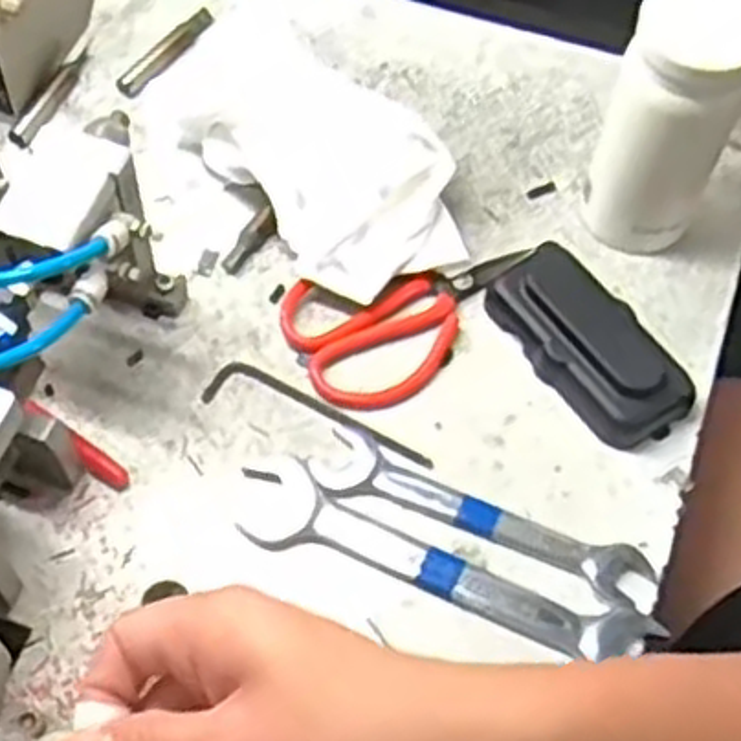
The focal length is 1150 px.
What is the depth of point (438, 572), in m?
0.511
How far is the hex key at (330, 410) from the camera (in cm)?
55.0
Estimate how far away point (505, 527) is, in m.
0.516
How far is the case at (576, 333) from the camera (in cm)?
55.1
